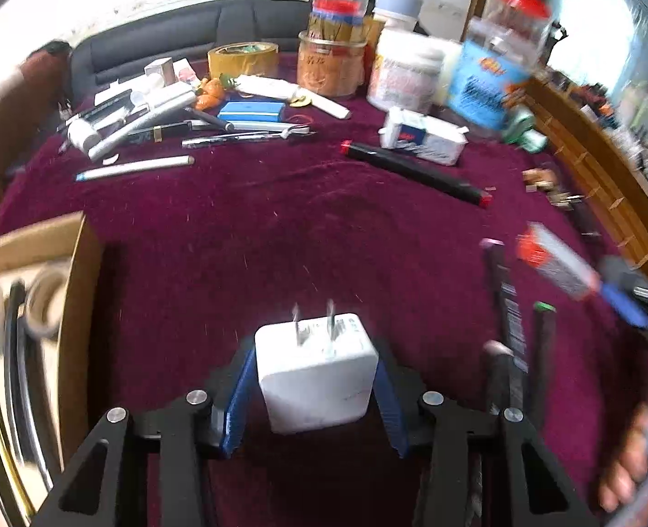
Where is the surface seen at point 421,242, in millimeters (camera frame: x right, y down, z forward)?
(74, -16, 202)

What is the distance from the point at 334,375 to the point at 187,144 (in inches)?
9.81

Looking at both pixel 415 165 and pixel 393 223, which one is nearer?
pixel 393 223

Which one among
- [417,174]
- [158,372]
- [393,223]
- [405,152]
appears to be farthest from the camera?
[405,152]

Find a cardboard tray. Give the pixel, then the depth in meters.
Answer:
[76,319], 0.113 meters

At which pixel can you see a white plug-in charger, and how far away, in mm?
(318, 384), 94 mm

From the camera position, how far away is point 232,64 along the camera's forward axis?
0.988 feet

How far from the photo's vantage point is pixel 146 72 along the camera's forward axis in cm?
29.0

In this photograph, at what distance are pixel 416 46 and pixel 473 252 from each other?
0.241 m

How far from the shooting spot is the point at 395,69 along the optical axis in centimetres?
26.4

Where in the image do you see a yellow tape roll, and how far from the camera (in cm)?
(242,59), 29.8 cm

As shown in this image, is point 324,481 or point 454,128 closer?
point 324,481

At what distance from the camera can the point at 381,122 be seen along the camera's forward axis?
0.295 m

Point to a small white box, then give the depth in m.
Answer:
[422,139], 0.245 m

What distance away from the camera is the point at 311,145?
25.1 cm

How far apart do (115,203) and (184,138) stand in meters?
0.096

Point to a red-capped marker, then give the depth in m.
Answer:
(414, 172), 0.236 m

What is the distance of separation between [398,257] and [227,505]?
0.187 meters

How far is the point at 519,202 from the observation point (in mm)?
256

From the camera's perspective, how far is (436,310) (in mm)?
173

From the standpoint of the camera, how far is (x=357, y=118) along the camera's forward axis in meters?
0.292

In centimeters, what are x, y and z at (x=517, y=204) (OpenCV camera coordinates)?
(21.5, -6.7, 25.4)
